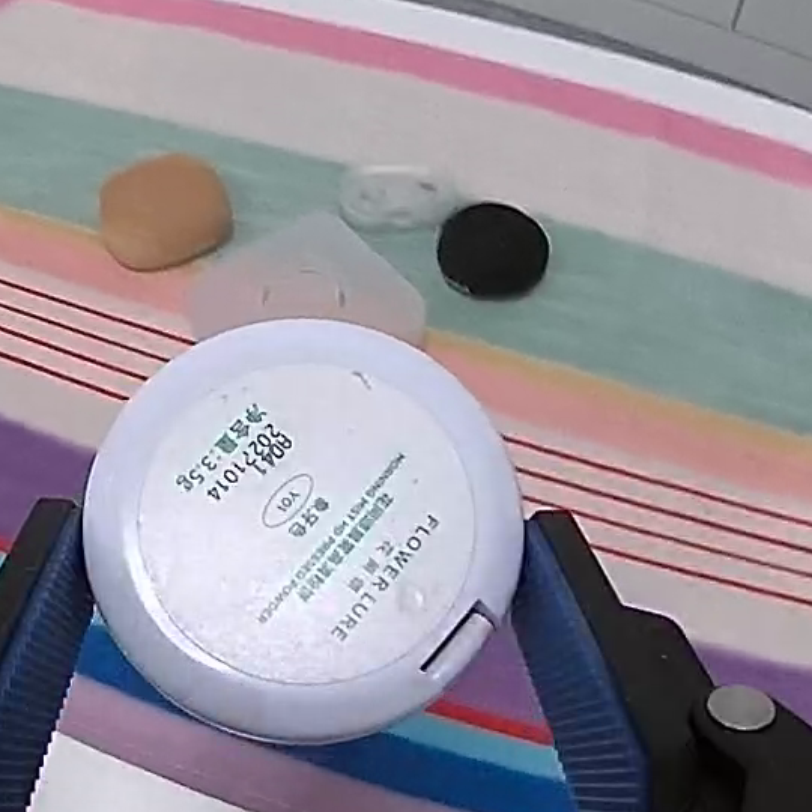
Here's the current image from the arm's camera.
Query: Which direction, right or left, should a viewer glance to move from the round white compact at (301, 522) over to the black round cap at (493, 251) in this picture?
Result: right
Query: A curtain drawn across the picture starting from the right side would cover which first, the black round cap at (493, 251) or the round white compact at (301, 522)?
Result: the black round cap
